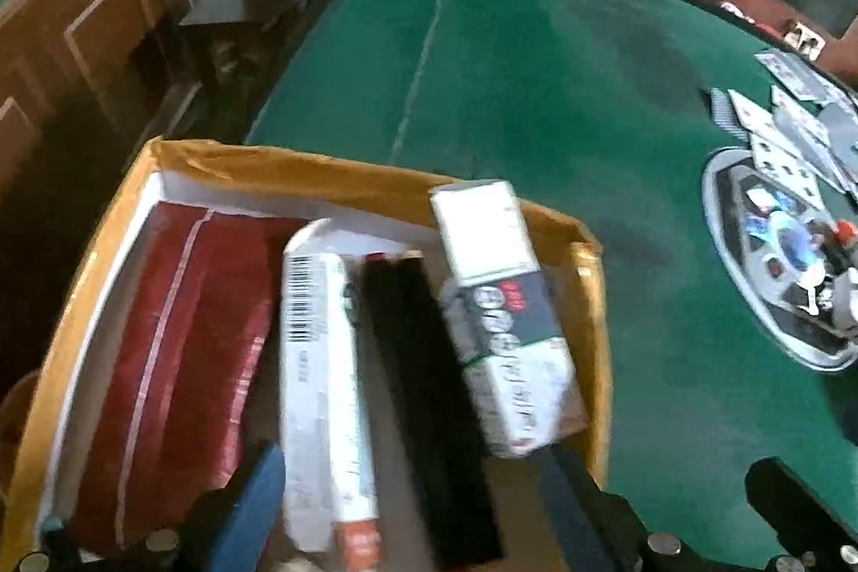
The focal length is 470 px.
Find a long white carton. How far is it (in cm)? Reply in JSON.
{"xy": [325, 373], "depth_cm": 18.4}
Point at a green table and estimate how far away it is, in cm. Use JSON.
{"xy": [531, 68], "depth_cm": 32.2}
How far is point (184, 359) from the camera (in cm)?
17.8
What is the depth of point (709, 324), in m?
0.25
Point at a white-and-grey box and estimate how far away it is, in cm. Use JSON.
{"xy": [508, 327], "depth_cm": 18.3}
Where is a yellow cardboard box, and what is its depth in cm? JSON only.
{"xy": [302, 167], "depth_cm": 20.3}
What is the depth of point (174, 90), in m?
1.10
